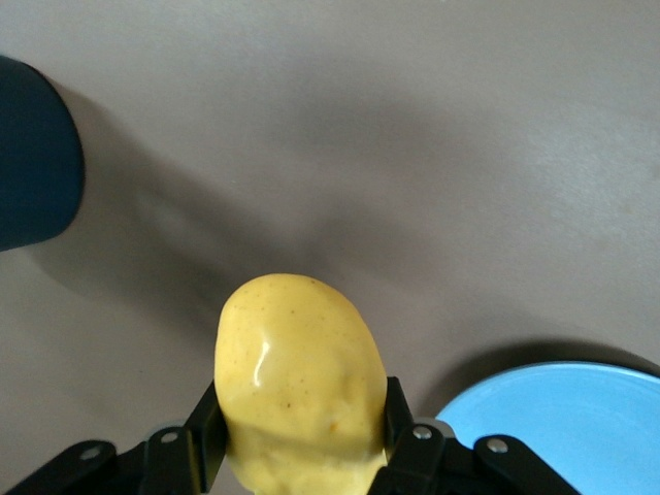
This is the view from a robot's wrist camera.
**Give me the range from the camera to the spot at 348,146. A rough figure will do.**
26 centimeters.

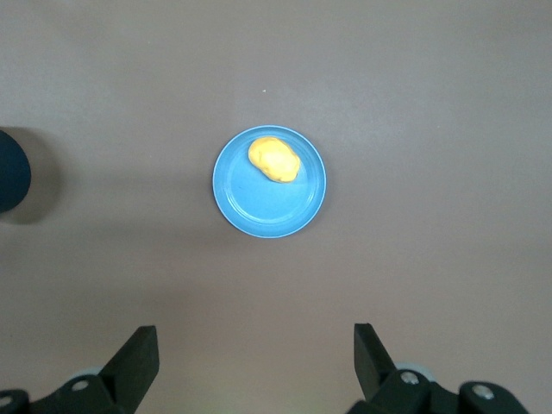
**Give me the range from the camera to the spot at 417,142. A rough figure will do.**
59 centimeters.

